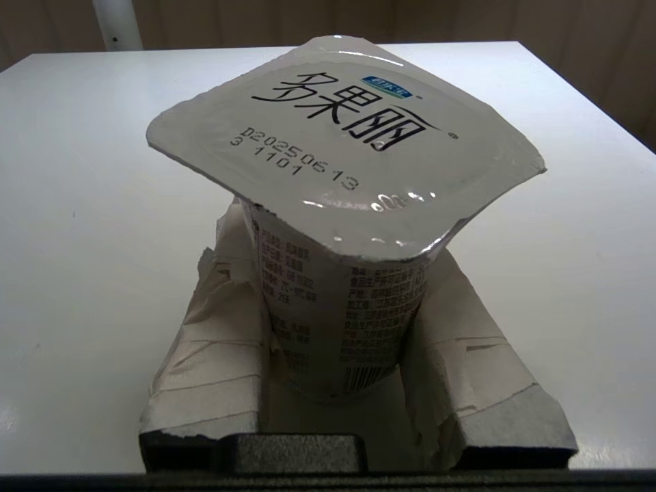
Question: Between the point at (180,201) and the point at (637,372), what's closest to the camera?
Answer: the point at (637,372)

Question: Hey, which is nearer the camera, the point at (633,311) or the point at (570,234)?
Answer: the point at (633,311)

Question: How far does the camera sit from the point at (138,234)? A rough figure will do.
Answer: 305 mm

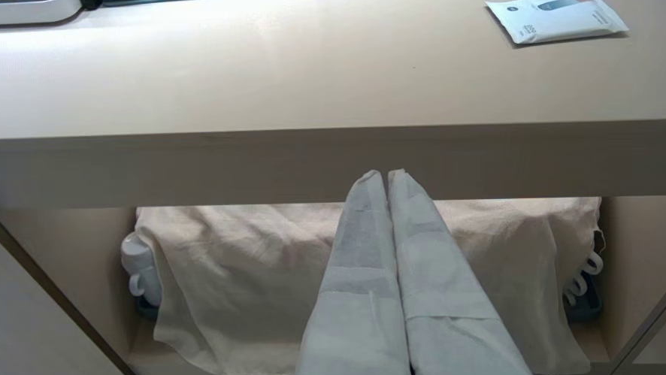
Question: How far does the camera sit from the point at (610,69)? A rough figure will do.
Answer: 475 mm

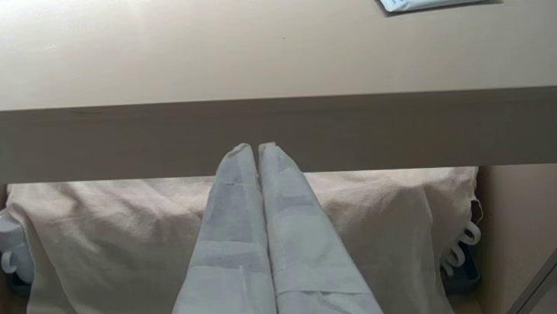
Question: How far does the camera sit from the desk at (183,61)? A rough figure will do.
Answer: 478 mm

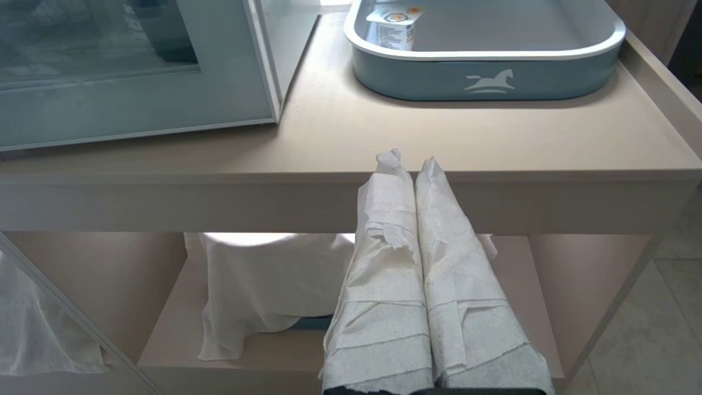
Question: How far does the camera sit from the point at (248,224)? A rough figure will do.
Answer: 505 mm

